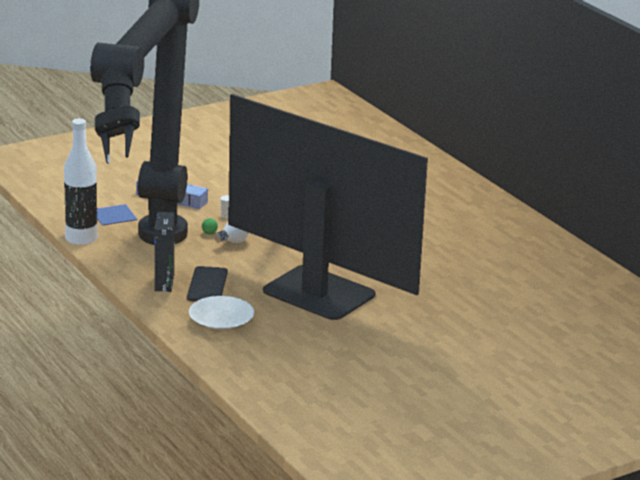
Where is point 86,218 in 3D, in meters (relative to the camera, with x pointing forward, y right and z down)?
(4.489, -0.550, -0.051)

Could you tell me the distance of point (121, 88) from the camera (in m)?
4.168

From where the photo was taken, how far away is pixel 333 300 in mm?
4292

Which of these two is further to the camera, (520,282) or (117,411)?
(117,411)

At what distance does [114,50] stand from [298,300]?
691mm

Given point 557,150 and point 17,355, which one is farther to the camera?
point 17,355

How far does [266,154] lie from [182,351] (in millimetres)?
505

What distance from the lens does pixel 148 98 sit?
7.330 m

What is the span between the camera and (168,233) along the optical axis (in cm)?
425.5

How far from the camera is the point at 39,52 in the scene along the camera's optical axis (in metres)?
7.544

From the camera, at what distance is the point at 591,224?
4.578 m

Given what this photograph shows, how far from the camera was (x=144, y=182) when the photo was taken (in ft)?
14.669

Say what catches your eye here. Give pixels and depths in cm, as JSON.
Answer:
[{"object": "bottle", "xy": [80, 190], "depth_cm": 445.2}, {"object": "box", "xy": [164, 251], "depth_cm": 427.5}]

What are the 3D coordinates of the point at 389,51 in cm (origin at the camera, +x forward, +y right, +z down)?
(519.6, 18.9, -51.4)

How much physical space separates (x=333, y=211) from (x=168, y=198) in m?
0.467

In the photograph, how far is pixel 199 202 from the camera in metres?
4.696

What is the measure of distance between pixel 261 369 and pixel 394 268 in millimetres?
382
